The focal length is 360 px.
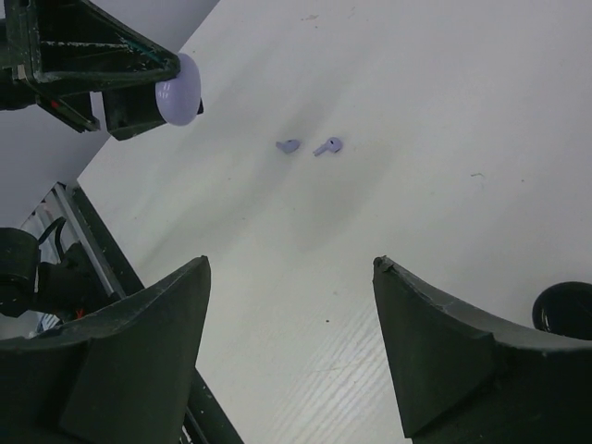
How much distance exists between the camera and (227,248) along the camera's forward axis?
16.25 inches

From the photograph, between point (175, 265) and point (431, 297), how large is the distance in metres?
0.392

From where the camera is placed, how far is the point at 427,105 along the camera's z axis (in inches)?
14.12

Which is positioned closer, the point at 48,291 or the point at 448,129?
the point at 448,129

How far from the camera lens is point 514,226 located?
27.6 cm

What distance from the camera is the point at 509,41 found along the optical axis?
34.3cm

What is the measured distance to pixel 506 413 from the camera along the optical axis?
0.199 ft

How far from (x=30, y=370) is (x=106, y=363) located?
0.021 metres

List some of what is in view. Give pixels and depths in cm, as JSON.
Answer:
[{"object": "matte white table", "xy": [444, 111], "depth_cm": 34.7}]

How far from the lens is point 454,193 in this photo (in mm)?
309

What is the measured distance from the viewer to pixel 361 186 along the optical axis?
358 mm

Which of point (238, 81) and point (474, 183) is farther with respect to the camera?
point (238, 81)

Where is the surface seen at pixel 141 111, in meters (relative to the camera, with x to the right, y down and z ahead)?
(-0.121, -0.087, 0.281)

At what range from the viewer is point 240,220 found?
420 millimetres

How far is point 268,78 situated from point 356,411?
42.4 centimetres

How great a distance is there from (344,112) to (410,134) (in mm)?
87

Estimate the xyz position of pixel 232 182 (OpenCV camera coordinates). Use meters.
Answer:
(-0.079, -0.051, 0.452)

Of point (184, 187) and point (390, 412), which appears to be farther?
point (184, 187)
